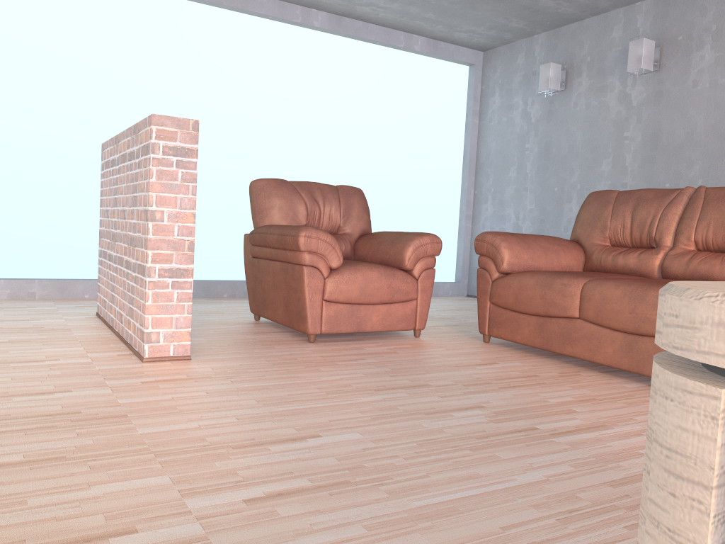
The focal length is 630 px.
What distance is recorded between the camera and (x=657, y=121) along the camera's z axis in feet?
15.2

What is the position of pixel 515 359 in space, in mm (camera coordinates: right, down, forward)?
(790, 451, 3236)

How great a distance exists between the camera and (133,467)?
1564 millimetres

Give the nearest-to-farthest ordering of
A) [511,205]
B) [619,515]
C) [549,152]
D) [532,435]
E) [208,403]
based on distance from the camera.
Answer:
[619,515], [532,435], [208,403], [549,152], [511,205]

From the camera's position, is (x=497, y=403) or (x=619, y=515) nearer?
(x=619, y=515)

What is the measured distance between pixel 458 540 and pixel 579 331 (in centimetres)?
201

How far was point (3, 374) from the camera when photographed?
2376 mm

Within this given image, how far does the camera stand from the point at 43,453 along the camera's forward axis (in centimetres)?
162

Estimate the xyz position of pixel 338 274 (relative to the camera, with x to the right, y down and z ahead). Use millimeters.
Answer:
(-128, 13, 3394)

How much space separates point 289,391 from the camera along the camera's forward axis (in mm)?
2364

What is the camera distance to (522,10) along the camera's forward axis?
5.10 metres

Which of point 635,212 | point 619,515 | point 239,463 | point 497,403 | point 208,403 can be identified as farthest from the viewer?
point 635,212

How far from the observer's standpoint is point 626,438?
2.02m

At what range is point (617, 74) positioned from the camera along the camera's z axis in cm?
494

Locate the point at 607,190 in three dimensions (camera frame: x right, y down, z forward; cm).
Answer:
(154, -51, 395)

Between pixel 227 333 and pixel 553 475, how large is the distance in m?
2.26

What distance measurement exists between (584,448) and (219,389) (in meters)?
1.28

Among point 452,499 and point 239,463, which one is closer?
point 452,499

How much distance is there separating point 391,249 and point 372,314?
1.47 feet

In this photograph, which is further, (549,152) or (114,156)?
(549,152)

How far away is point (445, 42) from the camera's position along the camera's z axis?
6067 mm

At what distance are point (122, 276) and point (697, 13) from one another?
4.18 m

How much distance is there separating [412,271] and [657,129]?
2.37 m
